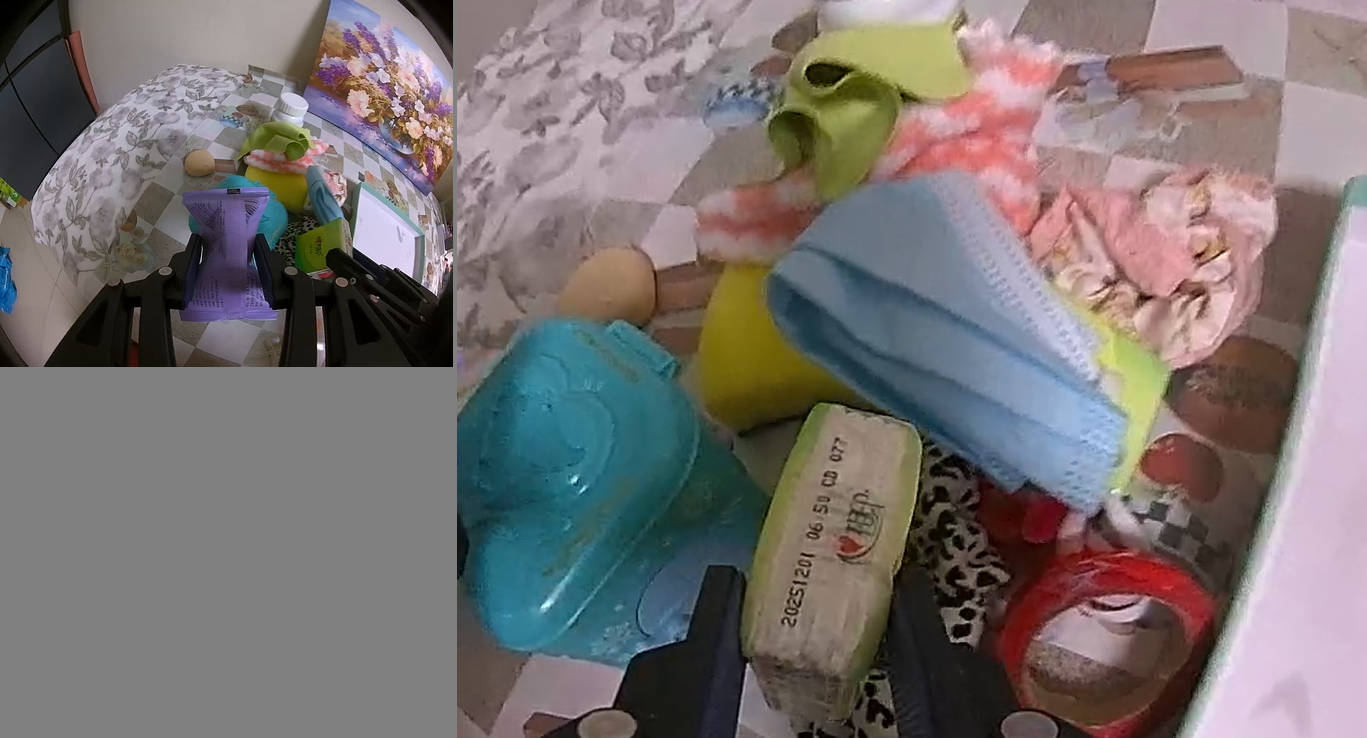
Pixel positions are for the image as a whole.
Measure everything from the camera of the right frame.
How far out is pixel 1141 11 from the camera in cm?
32.7

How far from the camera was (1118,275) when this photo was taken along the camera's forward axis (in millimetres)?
239

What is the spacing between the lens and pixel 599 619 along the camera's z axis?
166mm

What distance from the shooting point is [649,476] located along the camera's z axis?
0.16 m

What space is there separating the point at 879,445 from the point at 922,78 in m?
0.14

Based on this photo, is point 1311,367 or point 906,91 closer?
point 1311,367

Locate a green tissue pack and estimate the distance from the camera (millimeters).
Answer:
(834, 544), 116 millimeters

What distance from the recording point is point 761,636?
105 mm

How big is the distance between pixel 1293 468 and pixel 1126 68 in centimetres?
19.5

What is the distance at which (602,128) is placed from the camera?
1.339 ft

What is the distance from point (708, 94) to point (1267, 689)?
385mm

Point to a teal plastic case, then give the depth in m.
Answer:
[576,481], 0.164 m

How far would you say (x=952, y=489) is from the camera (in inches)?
7.28

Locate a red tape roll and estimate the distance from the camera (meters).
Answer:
(1107, 627), 0.200 meters

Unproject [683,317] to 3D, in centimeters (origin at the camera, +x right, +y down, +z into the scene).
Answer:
(-9.6, -2.2, 30.5)

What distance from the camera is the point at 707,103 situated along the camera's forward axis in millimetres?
384

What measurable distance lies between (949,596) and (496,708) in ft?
0.62

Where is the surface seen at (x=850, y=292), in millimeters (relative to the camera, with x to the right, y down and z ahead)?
(-13, -17, 163)

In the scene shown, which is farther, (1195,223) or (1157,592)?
(1195,223)

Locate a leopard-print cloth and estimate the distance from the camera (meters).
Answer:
(949, 544), 0.181 meters

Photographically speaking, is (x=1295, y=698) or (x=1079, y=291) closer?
(x=1295, y=698)
